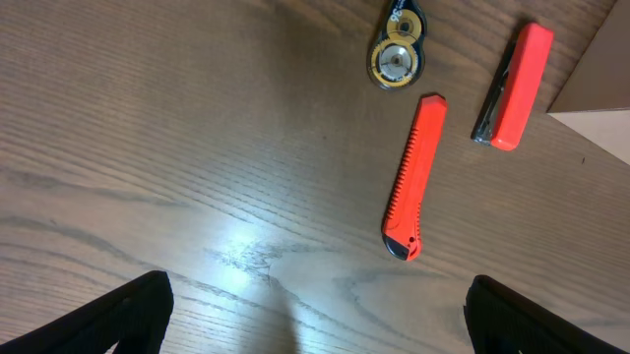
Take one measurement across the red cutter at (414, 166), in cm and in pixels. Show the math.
Actual size ≈ 14.3 cm
Edges: (398, 256), (428, 97)
Size in pixels = sqrt((428 - 398)^2 + (256 - 97)^2) = 162 px
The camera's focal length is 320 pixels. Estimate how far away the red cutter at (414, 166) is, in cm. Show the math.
Distance from the camera = focal length * actual size / size in pixels = 320 * 14.3 / 162 = 28.2 cm
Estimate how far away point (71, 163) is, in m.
0.272
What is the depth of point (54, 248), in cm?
28.2
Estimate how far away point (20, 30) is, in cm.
25.5
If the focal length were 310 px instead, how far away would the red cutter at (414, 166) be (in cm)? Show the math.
Distance from the camera = focal length * actual size / size in pixels = 310 * 14.3 / 162 = 27.4 cm
